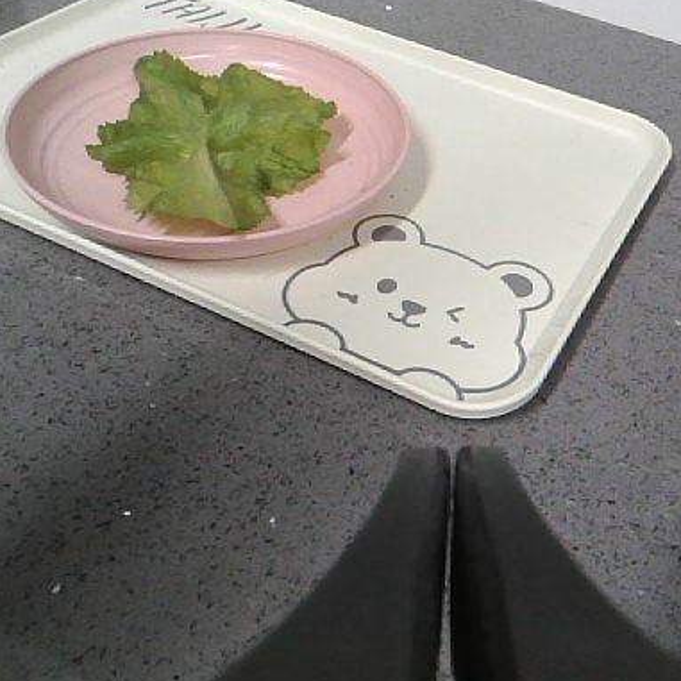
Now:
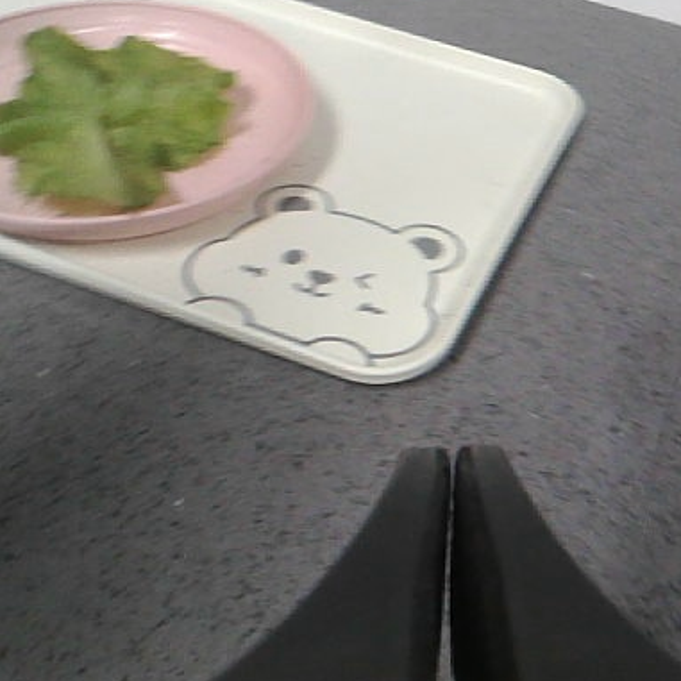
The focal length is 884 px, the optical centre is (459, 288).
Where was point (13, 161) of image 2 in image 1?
[125, 179]
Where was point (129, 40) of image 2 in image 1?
[235, 67]
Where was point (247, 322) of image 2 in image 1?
[342, 347]
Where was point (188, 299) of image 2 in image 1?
[286, 321]
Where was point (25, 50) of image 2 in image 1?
[138, 73]
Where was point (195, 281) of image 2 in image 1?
[293, 304]
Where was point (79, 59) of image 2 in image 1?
[188, 84]
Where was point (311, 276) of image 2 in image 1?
[404, 306]
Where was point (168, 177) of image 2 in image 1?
[271, 202]
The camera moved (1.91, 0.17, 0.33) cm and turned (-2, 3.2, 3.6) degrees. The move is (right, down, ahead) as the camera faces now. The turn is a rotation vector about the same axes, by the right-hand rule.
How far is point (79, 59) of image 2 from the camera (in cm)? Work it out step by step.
Same point in image 1: (188, 84)
Lens distortion: small
Without the rotation = (188, 84) rotated by (2, -3.2, -3.6) degrees = (117, 66)
Disparity in x = 117 − 79 = 38 px
Pixels from centre = 117 − 459 = -342 px
Depth = (focal length × move right − pixels from centre × move ahead) ÷ disparity = (884 × 1.91 − (-342) × 0.33) ÷ 38 = (1688.44 − (-112.86)) ÷ 38 = 1801.3 ÷ 38 = 47.4 cm
